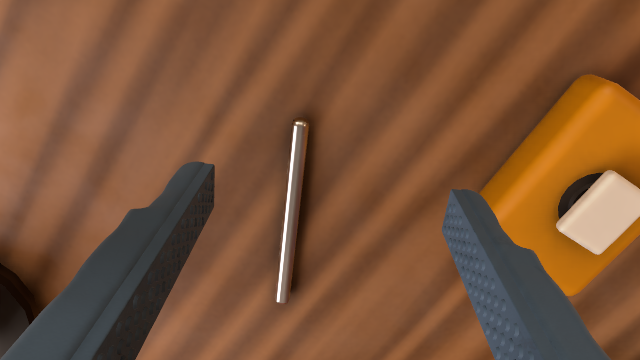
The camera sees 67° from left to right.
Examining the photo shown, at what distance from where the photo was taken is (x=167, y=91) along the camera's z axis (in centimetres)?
27.8

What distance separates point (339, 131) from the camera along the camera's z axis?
0.933 ft

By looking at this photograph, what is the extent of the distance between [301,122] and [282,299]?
12.2 centimetres

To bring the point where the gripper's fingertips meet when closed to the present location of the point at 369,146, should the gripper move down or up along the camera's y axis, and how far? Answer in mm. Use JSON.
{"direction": "up", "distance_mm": 26}

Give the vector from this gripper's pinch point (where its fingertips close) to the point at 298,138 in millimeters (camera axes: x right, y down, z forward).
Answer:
(-16, -30, 107)

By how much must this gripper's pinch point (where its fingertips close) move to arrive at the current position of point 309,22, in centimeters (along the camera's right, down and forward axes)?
(-0.9, -9.2, 9.3)

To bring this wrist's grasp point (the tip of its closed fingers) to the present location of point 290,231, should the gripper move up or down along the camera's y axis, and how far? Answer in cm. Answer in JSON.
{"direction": "down", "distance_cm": 2.6}

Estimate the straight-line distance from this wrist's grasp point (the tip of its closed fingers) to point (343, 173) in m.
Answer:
0.128

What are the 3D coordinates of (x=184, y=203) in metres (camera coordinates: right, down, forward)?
(-0.038, 0.007, 0.135)

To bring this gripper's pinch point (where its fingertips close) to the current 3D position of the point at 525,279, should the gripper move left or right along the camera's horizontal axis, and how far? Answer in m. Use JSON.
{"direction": "right", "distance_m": 0.046}

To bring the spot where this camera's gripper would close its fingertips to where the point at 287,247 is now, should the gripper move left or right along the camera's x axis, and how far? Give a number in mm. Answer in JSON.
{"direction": "left", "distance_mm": 24}

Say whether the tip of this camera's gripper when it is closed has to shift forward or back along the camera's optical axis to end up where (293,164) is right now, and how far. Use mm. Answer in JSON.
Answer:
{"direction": "forward", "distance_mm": 114}

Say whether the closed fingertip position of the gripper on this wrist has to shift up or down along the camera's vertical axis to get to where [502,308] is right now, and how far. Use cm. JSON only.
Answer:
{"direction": "down", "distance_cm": 2.4}

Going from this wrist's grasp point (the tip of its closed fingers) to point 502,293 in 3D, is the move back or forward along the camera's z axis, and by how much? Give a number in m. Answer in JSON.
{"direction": "back", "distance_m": 0.054}

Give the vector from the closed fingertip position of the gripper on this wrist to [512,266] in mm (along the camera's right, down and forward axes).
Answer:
(45, 15, -48)

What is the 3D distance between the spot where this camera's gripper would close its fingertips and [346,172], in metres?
0.128

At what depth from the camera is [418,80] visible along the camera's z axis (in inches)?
10.69

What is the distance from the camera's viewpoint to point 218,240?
0.316 meters
